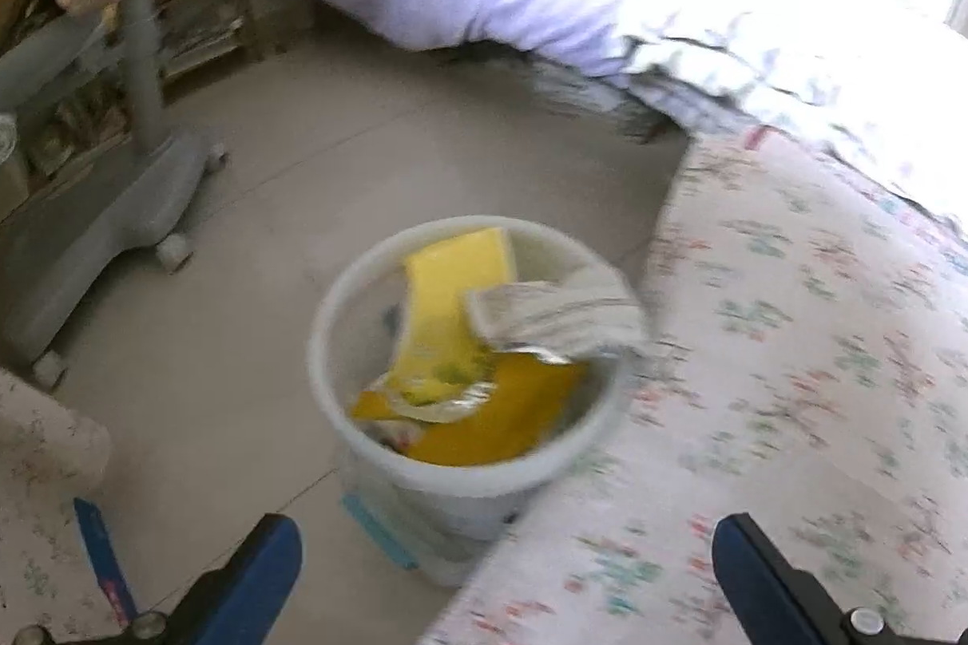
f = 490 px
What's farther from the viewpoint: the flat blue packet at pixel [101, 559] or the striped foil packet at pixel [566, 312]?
the flat blue packet

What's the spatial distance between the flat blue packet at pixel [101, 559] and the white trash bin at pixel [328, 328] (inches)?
about 18.9 inches

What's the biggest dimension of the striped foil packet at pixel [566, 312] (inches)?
about 3.7 inches

